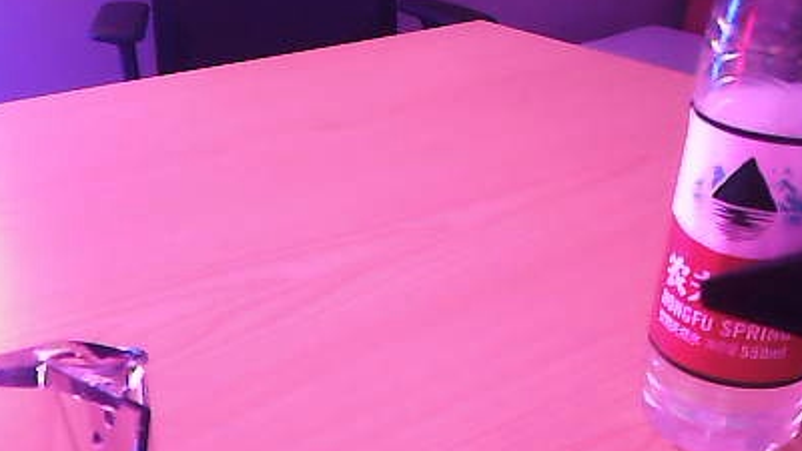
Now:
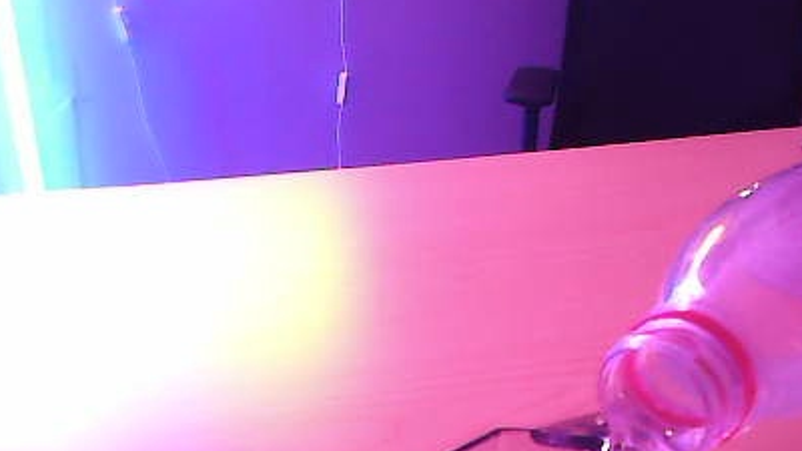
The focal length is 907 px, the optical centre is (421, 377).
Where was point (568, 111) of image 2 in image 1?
[168, 43]
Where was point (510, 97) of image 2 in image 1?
[96, 35]
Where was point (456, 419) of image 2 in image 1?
hidden
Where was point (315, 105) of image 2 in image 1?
out of view
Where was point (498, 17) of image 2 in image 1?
out of view
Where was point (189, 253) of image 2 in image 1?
out of view
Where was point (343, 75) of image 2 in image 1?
out of view
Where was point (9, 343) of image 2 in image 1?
out of view
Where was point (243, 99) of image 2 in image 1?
out of view
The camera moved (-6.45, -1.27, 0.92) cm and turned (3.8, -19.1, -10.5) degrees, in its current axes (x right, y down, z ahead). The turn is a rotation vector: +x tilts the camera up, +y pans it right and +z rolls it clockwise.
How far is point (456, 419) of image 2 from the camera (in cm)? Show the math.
In image 1: hidden, so can't triangulate
Depth ~ 42.3 cm
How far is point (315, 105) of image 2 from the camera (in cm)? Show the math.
In image 1: out of view, so can't triangulate
Depth ~ 198.5 cm
